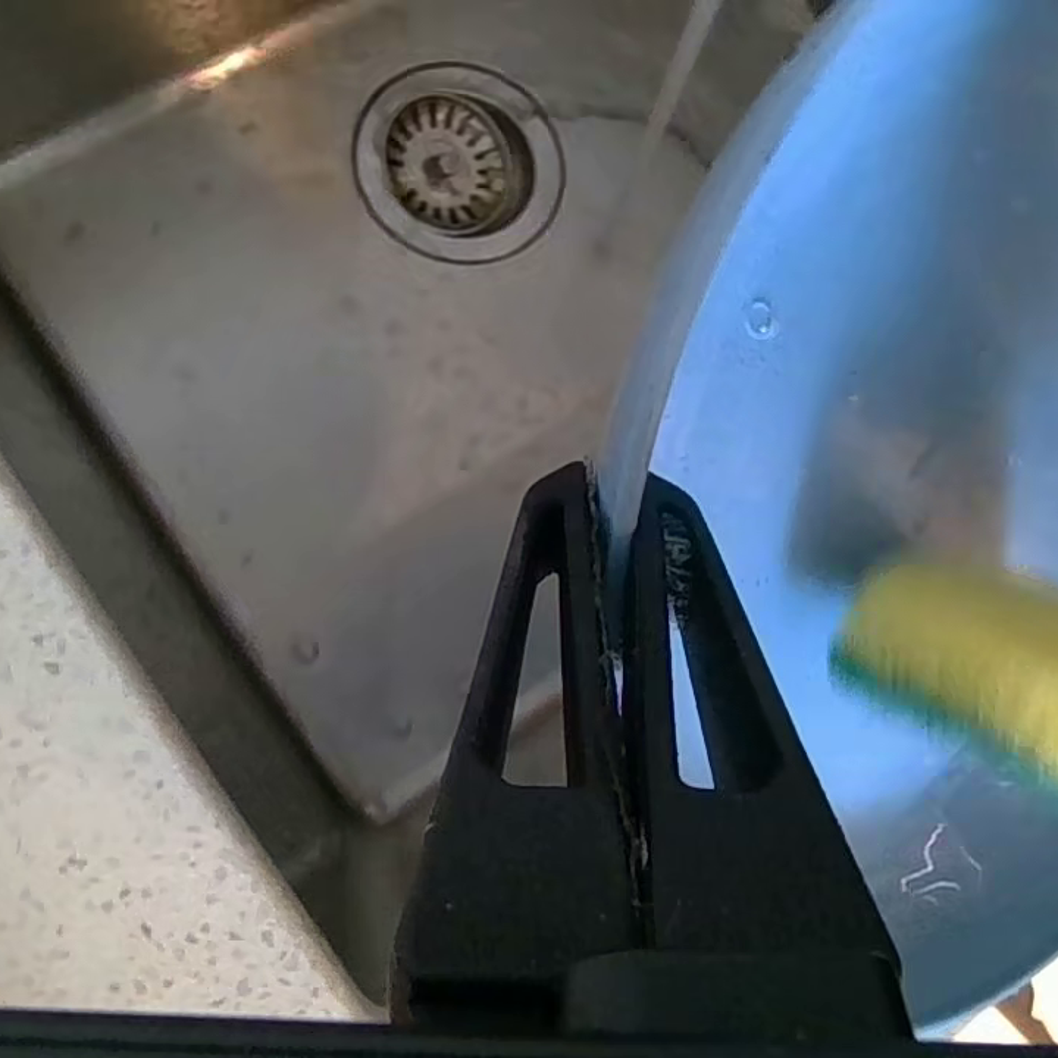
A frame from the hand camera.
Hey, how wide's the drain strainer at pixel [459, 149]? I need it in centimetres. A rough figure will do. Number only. 12
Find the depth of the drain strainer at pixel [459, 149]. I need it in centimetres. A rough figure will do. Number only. 53
